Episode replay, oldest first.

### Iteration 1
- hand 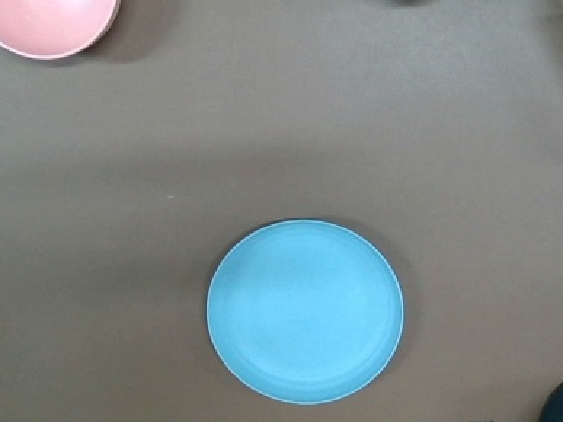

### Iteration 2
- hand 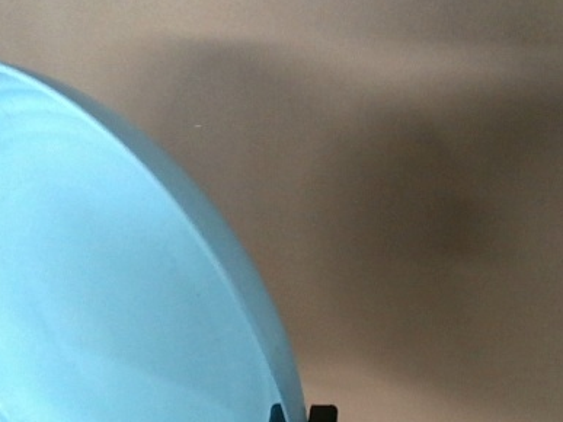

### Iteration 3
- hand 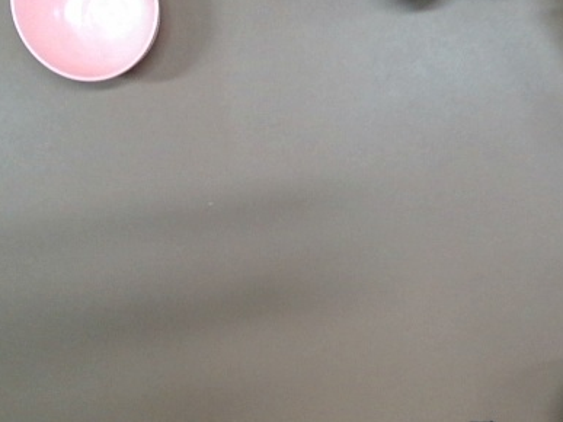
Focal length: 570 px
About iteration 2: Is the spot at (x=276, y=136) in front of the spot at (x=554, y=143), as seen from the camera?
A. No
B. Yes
A. No
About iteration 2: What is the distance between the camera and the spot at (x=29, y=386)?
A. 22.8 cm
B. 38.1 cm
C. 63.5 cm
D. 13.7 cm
A. 22.8 cm
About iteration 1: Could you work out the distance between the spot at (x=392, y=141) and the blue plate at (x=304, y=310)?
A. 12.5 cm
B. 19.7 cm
B. 19.7 cm
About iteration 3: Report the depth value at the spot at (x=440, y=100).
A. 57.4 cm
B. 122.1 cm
A. 57.4 cm
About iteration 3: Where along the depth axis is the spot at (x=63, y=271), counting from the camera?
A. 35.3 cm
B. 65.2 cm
B. 65.2 cm
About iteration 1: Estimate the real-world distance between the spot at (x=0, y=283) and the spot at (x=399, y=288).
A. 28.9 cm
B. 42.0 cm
B. 42.0 cm
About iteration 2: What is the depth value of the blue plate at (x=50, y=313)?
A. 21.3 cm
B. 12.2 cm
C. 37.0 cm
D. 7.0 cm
A. 21.3 cm
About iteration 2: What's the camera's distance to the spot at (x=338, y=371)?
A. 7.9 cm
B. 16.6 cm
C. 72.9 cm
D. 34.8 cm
D. 34.8 cm
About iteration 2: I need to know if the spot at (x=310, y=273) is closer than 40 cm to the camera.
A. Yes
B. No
A. Yes
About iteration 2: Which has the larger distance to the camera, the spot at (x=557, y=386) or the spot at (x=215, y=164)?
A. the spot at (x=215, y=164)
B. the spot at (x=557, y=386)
A. the spot at (x=215, y=164)
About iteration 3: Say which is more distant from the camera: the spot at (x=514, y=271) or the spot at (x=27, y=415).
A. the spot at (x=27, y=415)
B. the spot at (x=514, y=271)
A. the spot at (x=27, y=415)
